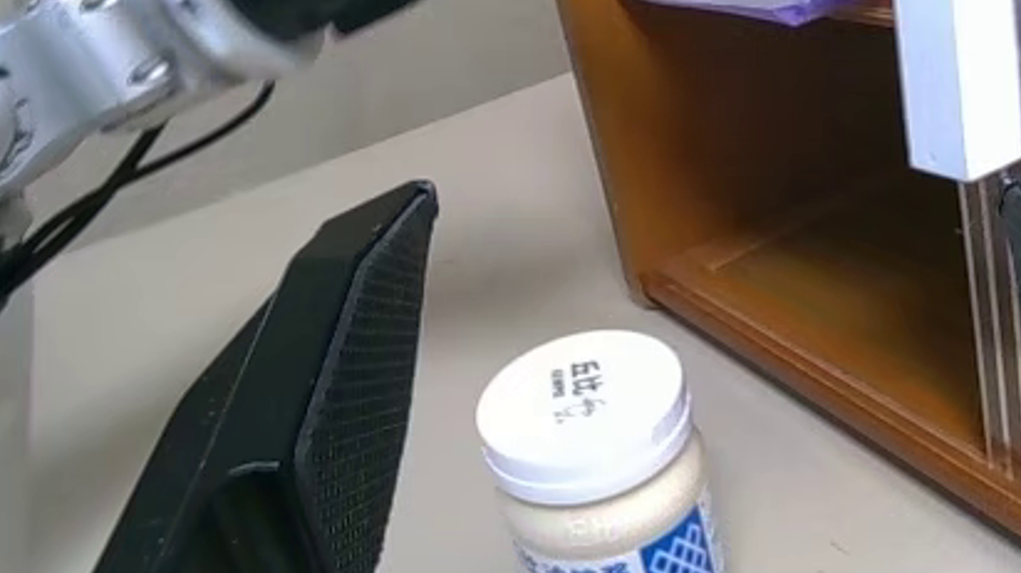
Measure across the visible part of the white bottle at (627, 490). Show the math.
True span ≈ 5.1 cm
Endpoints: (509, 521), (703, 472)
Span in pixels = √((703 - 509)² + (521 - 472)²) = 200 px
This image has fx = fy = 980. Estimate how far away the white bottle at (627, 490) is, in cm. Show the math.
Distance from the camera = focal length · true span / span in pixels = 980 · 5.1 / 200 = 25.0 cm
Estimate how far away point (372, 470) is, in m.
0.08
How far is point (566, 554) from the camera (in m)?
0.24
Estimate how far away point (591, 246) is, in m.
0.52
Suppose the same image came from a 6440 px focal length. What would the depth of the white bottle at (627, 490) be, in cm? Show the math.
Distance from the camera = focal length · true span / span in pixels = 6440 · 5.1 / 200 = 164.2 cm
